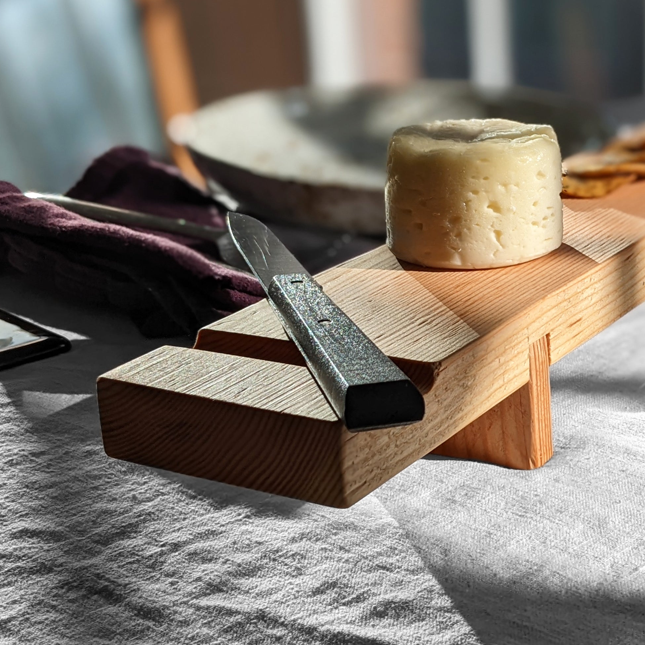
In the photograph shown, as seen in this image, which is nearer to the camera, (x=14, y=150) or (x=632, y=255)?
(x=632, y=255)

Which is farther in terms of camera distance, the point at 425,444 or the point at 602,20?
the point at 602,20

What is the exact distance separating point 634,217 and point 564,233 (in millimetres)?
74

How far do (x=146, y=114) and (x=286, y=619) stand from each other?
92.6 inches

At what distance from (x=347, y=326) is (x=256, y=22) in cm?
263

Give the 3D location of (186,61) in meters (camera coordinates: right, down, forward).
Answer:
(-0.40, -0.76, 2.66)

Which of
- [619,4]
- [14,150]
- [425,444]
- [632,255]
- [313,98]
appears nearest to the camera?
[425,444]

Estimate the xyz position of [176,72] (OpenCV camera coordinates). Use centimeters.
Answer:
(-42, -73, 263)

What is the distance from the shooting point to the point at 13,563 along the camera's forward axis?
0.43 m

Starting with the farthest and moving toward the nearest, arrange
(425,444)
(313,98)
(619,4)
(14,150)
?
1. (619,4)
2. (14,150)
3. (313,98)
4. (425,444)

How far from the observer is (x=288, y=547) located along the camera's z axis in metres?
0.44

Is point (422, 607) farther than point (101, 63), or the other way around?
point (101, 63)

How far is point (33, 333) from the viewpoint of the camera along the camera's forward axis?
24.0 inches

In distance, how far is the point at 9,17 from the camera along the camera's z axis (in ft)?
7.37

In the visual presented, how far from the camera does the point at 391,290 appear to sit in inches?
19.4

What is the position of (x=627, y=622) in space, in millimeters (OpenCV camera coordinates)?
(130, 128, 387)

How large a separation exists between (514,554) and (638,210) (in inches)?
11.8

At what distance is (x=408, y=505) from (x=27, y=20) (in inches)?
84.7

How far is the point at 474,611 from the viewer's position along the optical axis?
0.40 m

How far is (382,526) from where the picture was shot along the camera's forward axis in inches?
18.1

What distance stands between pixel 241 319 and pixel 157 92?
7.42 feet

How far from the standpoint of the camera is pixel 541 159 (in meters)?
0.48

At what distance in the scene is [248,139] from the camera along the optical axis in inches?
40.5
